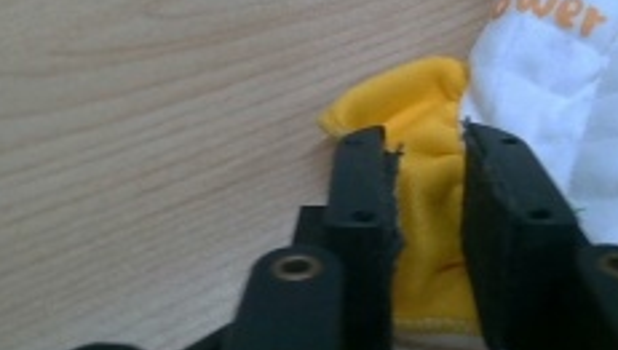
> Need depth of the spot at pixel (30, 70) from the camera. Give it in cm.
About 12.9 cm from the camera.
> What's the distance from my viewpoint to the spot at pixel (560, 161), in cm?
8.8 cm from the camera.
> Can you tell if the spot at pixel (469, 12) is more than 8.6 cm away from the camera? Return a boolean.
True
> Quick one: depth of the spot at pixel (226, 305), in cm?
10.7 cm, roughly.
